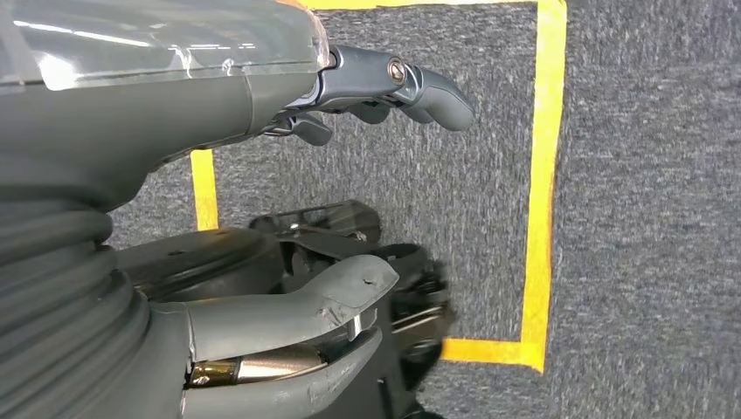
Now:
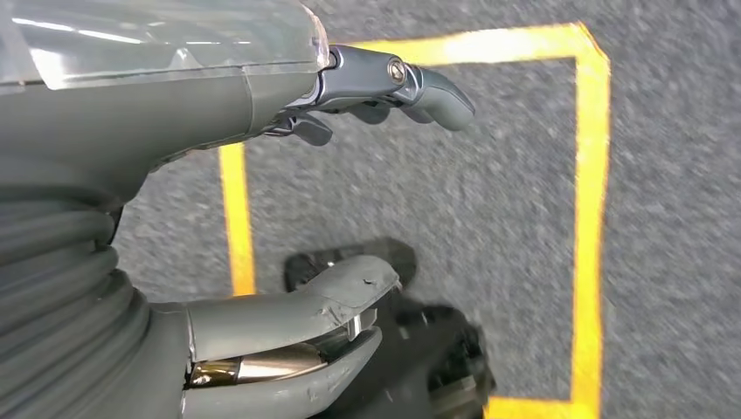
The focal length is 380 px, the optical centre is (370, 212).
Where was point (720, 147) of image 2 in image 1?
[667, 96]
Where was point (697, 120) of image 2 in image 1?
[648, 69]
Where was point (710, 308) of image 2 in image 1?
[650, 251]
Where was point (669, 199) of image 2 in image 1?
[618, 147]
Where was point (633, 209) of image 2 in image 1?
[585, 156]
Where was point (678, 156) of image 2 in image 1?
[628, 105]
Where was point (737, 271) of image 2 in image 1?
[674, 215]
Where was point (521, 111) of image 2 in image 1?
[481, 55]
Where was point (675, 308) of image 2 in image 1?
[618, 252]
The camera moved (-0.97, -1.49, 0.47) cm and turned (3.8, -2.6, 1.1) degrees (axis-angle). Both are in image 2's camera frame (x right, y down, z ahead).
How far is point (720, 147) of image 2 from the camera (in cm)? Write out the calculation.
In image 1: (667, 96)
Lens distortion: small
Without the rotation = (667, 96) rotated by (-3.8, 2.6, -1.1) degrees = (688, 113)
Shift in y = 113 - 147 = -34 px
Pixels from centre = 113 - 212 = -99 px
Depth = (focal length · move down - pixels from centre · move ahead) / shift = (380 · (-1.49) - (-99) · 0.47) / (-34) = (-566.2 - (-46.53)) / (-34) = -519.67 / (-34) = 15.3 cm
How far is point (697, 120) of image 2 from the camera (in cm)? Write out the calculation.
In image 1: (648, 69)
Lens distortion: small
Without the rotation = (648, 69) rotated by (-3.8, 2.6, -1.1) degrees = (666, 87)
Shift in y = 87 - 120 = -33 px
Pixels from centre = 87 - 212 = -125 px
Depth = (focal length · move down - pixels from centre · move ahead) / shift = (380 · (-1.49) - (-125) · 0.47) / (-33) = (-566.2 - (-58.75)) / (-33) = -507.45 / (-33) = 15.4 cm
